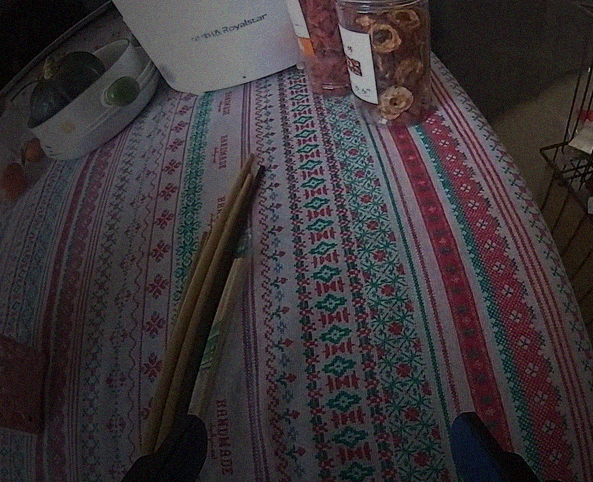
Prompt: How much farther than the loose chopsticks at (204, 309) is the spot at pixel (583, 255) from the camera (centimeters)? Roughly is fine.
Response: approx. 11 centimeters

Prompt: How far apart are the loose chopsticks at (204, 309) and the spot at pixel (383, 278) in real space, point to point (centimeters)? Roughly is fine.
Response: approx. 10 centimeters

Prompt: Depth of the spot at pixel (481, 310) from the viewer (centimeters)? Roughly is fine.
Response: approx. 16 centimeters

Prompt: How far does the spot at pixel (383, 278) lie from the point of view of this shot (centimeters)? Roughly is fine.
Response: approx. 19 centimeters

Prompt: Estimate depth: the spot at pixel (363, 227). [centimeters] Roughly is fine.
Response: approx. 21 centimeters

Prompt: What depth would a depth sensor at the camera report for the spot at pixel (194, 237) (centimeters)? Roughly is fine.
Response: approx. 25 centimeters

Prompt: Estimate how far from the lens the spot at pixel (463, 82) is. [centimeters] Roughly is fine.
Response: approx. 51 centimeters

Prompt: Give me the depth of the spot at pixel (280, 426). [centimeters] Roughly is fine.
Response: approx. 16 centimeters

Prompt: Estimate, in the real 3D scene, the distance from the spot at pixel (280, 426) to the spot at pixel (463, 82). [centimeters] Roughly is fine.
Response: approx. 57 centimeters

